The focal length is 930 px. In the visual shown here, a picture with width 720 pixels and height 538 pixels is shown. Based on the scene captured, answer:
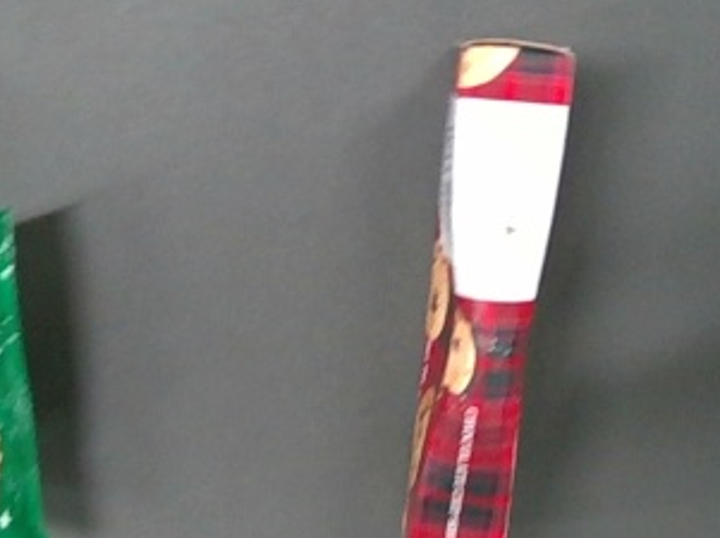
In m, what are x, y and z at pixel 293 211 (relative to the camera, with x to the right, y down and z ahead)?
(-0.031, -0.027, 0.447)

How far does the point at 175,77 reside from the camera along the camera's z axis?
0.442 metres

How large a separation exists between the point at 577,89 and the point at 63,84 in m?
0.239

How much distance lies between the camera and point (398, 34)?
42.6 cm

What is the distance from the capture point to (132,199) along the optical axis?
0.454 m

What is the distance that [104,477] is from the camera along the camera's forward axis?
0.478 metres

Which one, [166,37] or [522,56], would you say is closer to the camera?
[522,56]

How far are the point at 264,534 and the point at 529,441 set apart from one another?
0.146 m

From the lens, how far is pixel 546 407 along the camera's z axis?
0.450 metres

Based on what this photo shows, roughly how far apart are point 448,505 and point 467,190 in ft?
0.410

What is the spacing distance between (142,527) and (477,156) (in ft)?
0.891

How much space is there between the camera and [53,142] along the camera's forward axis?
0.455 metres

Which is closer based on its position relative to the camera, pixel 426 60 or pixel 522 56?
pixel 522 56

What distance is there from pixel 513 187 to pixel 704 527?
225 mm

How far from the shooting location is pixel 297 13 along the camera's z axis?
1.409 ft

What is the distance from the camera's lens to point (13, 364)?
0.406m

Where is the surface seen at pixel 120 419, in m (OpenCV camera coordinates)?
(-0.121, 0.077, 0.472)

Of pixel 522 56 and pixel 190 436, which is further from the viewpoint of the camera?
pixel 190 436

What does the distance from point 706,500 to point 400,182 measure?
22.1cm

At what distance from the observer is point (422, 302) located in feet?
1.454

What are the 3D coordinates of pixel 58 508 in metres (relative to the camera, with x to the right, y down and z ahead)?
(-0.157, 0.125, 0.483)
